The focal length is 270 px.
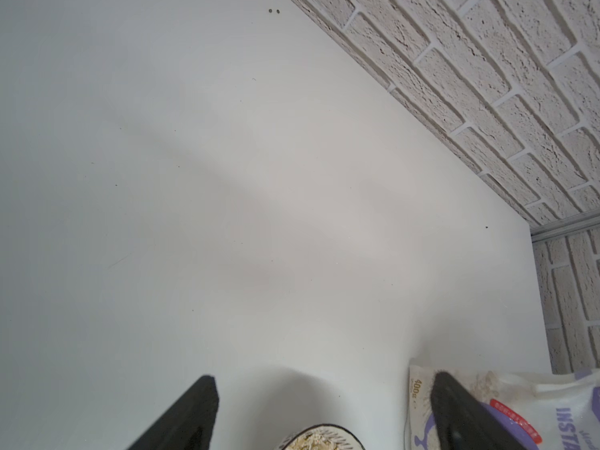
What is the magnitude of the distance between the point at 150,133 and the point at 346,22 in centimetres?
38.3

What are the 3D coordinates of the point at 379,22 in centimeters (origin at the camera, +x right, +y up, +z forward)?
(13.7, 32.5, 45.2)

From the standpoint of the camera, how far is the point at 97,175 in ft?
0.83

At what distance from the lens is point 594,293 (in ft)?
1.79

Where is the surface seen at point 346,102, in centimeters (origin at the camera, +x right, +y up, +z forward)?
(8.0, 19.3, 45.1)

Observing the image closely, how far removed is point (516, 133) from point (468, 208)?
17.2 centimetres

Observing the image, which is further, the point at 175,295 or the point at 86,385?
the point at 175,295

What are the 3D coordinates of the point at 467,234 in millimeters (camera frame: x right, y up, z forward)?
(335, -18, 505)

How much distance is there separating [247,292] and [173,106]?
0.20 meters

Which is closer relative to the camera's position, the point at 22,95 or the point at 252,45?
the point at 22,95

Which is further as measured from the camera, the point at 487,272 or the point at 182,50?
the point at 487,272

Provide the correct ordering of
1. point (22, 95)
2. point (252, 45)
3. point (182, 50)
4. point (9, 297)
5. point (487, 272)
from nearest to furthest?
point (9, 297) → point (22, 95) → point (182, 50) → point (252, 45) → point (487, 272)

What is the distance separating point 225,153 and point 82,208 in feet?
0.44

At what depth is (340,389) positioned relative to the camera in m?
0.29

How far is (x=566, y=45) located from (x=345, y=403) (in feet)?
1.95

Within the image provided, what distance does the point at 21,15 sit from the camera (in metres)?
0.27

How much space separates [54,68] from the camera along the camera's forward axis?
0.27m

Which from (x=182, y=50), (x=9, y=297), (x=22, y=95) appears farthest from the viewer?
(x=182, y=50)

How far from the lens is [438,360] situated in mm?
365

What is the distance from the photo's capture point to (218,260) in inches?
10.81

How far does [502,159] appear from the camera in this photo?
566mm

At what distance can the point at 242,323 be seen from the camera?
0.871ft

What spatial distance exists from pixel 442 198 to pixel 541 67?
25.7 cm
